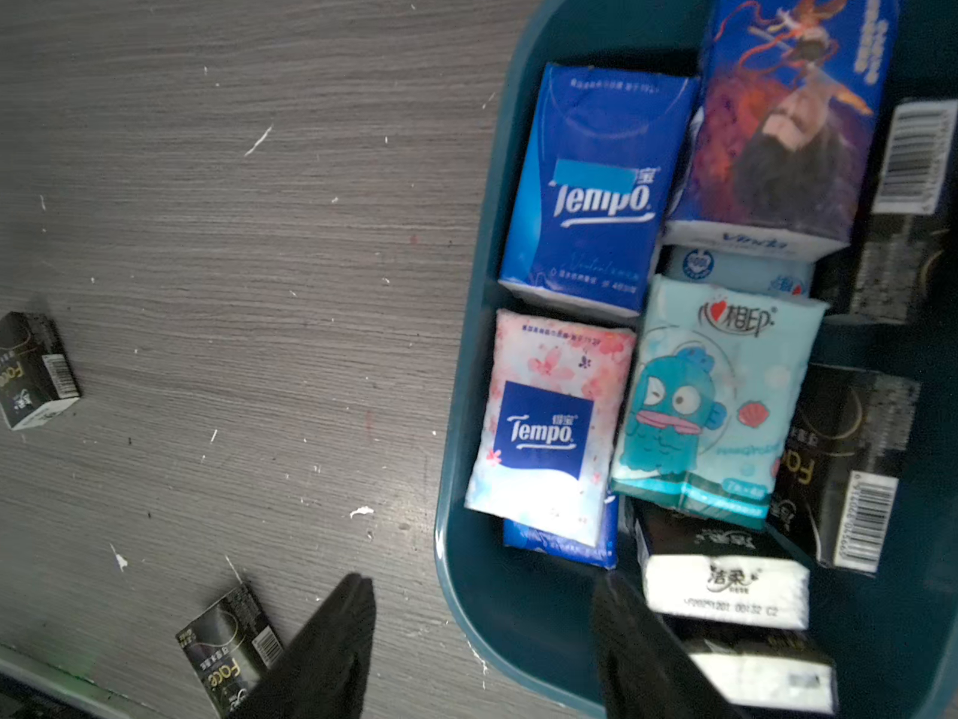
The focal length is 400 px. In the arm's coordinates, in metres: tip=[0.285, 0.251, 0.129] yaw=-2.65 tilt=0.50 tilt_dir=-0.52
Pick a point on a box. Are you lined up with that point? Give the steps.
Box: at (527, 609)
Going straight down, the gripper lands at: (536, 503)
Offset right in the image ≈ -0.007 m
Offset up in the image ≈ -0.054 m
Image right, in the arm's axes = (cos(yaw), sin(yaw)) = (cos(-2.65), sin(-2.65)) = (-0.882, -0.472)
Image up, in the arm's axes = (-sin(yaw), cos(yaw)) = (0.472, -0.882)
Move = offset right × image right + offset up × image up = -0.007 × (-0.882, -0.472) + (-0.054) × (0.472, -0.882) = (-0.019, 0.051) m
Goal = tip + move = (0.285, 0.251) + (-0.019, 0.051) = (0.266, 0.302) m
Distance to move = √((-0.019)² + 0.051²) = 0.054 m
Lined up (within 0.02 m)? 0.054 ≥ 0.02, so no
